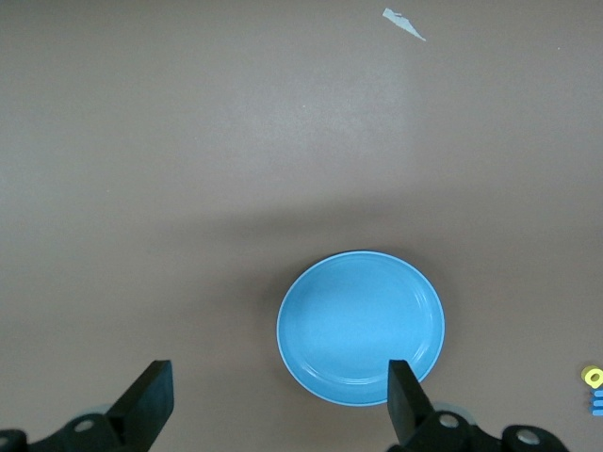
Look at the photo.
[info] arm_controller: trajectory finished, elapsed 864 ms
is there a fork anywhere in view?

no, there's no fork in view.

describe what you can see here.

a round blue plate sits on a plain grey-brown surface, with two black gripper fingers reaching in from the bottom edge. there's a small pale scrap near the top, and a little yellow ring-shaped thing next to a blue ridged piece at the right edge.

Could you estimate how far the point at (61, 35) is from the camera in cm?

39.5cm.

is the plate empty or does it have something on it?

it's empty

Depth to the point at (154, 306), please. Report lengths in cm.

Estimated at 45.1cm.

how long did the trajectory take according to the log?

the log says it took 864 ms.

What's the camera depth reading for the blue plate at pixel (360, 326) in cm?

Estimated at 44.7cm.

